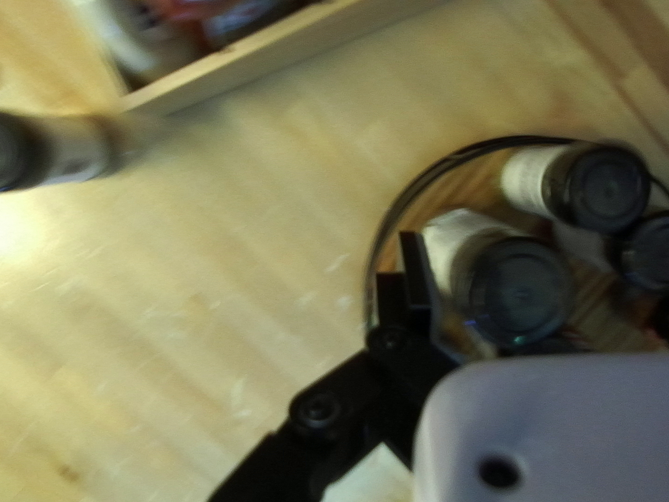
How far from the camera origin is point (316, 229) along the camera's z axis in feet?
1.218

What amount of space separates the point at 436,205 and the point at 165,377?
25.2 centimetres

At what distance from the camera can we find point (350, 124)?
1.160 feet

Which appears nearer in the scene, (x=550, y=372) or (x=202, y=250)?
(x=550, y=372)

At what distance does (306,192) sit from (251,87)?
83 mm

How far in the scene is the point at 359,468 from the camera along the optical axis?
1.368 ft

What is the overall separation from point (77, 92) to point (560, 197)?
1.060 ft

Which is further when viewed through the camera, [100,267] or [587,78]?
[100,267]

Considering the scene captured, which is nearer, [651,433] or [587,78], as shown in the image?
[651,433]

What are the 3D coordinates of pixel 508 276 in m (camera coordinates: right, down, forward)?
(0.080, 0.012, 0.220)

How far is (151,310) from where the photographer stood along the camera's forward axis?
1.272 ft

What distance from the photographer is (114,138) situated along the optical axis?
358 millimetres

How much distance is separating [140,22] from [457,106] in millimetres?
210

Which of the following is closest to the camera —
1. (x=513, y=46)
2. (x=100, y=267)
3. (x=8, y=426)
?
(x=513, y=46)

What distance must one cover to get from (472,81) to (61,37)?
0.285 meters

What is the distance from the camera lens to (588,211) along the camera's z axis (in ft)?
0.755

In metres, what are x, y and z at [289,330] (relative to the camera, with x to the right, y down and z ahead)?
(-0.035, 0.063, 0.390)

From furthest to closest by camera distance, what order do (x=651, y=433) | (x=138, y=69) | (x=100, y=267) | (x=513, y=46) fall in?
1. (x=100, y=267)
2. (x=513, y=46)
3. (x=138, y=69)
4. (x=651, y=433)

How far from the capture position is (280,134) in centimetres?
35.6

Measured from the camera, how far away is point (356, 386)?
0.332 feet

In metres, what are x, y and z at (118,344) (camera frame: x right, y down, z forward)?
(-0.167, 0.073, 0.395)

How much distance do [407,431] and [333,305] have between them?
0.276 meters

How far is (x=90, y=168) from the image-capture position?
32.4cm
